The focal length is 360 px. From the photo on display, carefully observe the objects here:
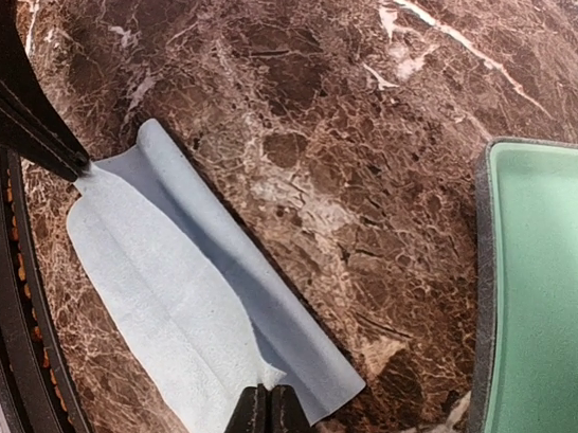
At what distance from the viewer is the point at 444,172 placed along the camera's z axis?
0.130 metres

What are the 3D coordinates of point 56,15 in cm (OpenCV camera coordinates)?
(-15.9, -14.1, 18.9)

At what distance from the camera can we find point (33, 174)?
157 millimetres

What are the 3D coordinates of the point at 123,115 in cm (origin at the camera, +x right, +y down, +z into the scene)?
(-7.8, -4.8, 15.6)

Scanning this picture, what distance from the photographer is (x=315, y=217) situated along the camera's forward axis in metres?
0.133

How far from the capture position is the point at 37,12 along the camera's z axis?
19.5cm

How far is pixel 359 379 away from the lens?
4.59 inches

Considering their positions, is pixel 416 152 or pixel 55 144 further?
pixel 416 152

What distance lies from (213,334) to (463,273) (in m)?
0.092

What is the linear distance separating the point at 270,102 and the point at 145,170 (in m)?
0.060

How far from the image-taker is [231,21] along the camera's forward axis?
0.161 metres

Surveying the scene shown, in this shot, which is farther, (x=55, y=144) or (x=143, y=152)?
(x=143, y=152)

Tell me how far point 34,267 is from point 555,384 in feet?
0.765

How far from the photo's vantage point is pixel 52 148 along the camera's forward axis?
102mm

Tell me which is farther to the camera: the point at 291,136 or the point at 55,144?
the point at 291,136

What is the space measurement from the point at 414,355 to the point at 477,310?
1.11 inches

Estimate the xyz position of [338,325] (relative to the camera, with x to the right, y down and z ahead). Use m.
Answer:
(0.017, 0.038, 0.123)

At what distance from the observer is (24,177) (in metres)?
0.158

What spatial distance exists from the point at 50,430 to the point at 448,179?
20.7 cm

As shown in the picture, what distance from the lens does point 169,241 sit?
0.423 ft

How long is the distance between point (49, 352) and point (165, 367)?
6.4 centimetres
